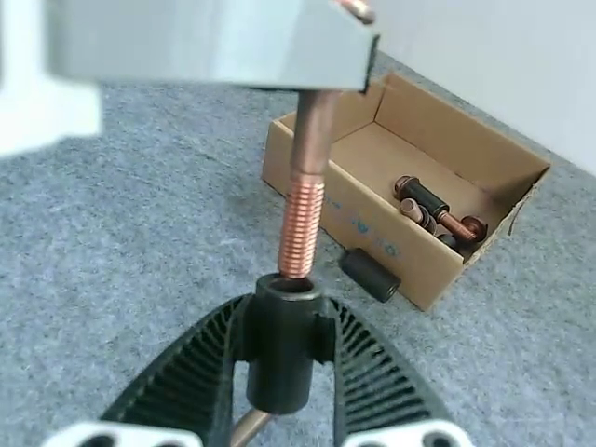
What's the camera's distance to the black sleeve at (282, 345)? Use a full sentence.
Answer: The depth of the black sleeve at (282, 345) is 11.1 cm.
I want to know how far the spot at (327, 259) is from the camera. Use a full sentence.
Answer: Looking through the camera, the spot at (327, 259) is about 27.4 cm away.
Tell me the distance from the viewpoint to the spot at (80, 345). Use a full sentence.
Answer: Seen from the camera, the spot at (80, 345) lies at a depth of 20.7 cm.
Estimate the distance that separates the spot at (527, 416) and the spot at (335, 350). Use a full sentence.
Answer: As the crow flies, the spot at (527, 416) to the spot at (335, 350) is 18.3 cm.
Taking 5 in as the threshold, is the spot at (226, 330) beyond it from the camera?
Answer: no
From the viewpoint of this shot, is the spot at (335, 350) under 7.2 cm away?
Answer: no
